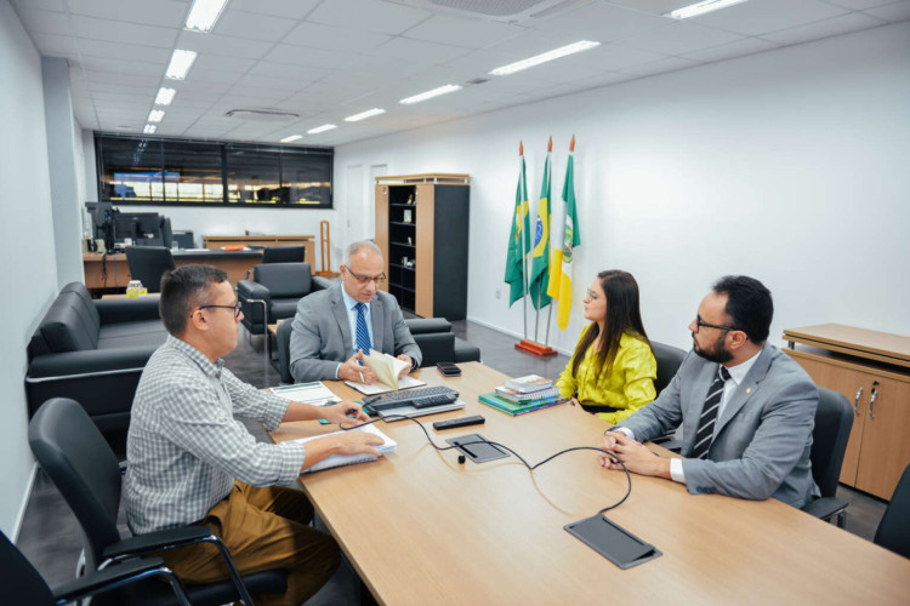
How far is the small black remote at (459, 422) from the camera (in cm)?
211.1
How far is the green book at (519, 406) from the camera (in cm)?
232.6
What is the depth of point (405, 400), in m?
2.27
